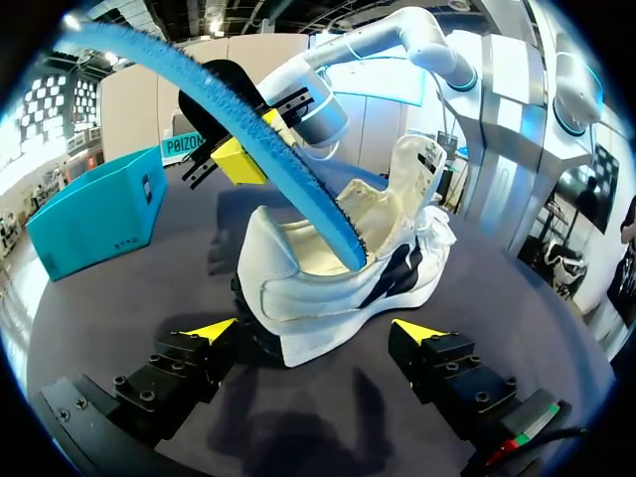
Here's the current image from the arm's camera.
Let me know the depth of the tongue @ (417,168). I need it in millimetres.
around 182 mm
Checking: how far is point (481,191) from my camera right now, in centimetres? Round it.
around 58 cm
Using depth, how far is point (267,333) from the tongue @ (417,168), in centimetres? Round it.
around 20 cm
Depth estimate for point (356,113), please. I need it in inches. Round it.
around 85 in
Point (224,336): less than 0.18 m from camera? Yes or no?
yes
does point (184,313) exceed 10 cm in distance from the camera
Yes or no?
yes
